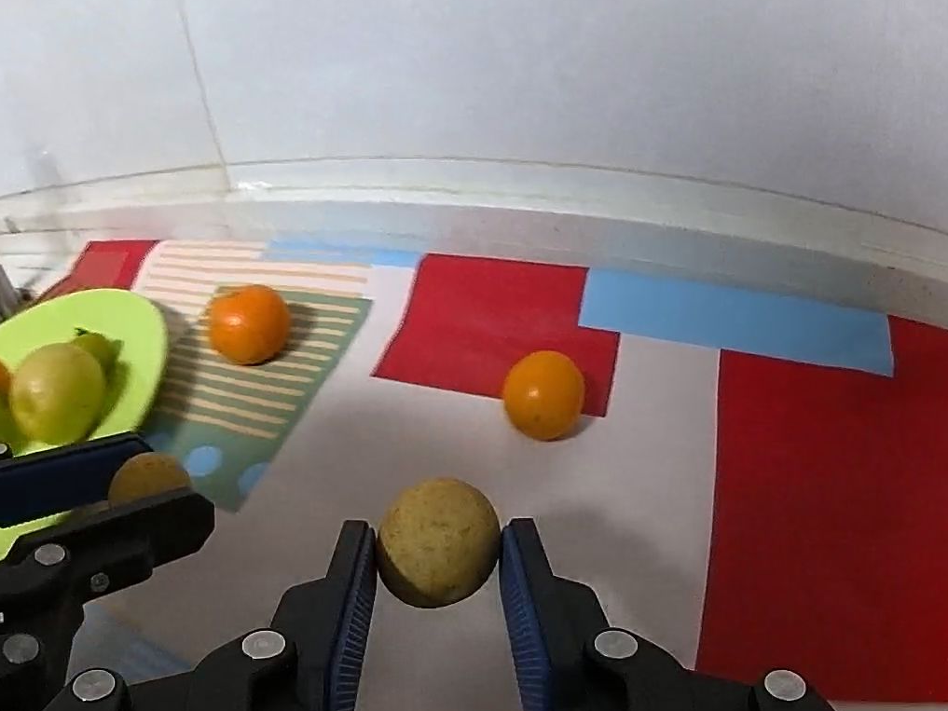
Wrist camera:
Going by the photo, to move the green plate seen at (x=120, y=314) to where the orange seen at (x=540, y=393) is, would you go right or left? right
Quick check: is the orange seen at (x=540, y=393) more than 20 millimetres wide? Yep
